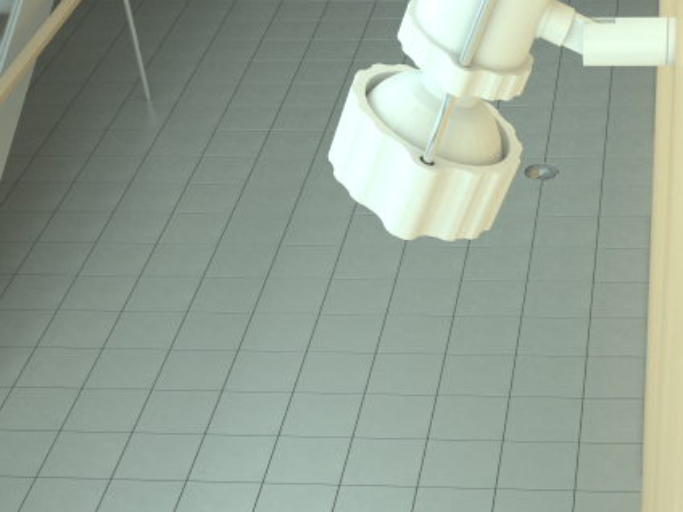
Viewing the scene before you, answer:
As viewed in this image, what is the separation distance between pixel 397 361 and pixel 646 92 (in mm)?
3037

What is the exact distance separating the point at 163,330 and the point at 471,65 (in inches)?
239

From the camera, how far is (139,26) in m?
10.2

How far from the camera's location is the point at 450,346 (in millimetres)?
6485

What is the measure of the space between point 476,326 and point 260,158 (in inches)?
85.5

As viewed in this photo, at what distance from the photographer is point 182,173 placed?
827 cm

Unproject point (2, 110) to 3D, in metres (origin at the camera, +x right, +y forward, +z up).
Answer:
(-1.61, 7.41, 0.63)

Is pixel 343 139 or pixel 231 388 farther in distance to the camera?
pixel 231 388

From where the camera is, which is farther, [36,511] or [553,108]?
[553,108]

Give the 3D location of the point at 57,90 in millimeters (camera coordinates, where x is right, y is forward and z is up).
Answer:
(-1703, 9389, 915)

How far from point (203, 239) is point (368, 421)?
6.22 ft

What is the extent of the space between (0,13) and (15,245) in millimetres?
1078

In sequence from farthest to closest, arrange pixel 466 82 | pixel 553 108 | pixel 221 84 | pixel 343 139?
pixel 221 84, pixel 553 108, pixel 343 139, pixel 466 82

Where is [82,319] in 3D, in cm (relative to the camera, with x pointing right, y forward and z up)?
(-124, 702, -32)

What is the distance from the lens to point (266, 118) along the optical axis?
346 inches

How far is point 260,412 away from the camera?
20.3 feet

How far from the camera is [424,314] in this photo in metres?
6.75

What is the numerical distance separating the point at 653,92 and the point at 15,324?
3961 mm

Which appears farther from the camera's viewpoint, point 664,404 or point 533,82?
point 533,82

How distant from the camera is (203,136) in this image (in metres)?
8.65

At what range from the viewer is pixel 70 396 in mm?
6450

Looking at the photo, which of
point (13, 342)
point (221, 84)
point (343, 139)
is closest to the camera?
point (343, 139)

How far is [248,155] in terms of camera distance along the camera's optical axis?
8383mm
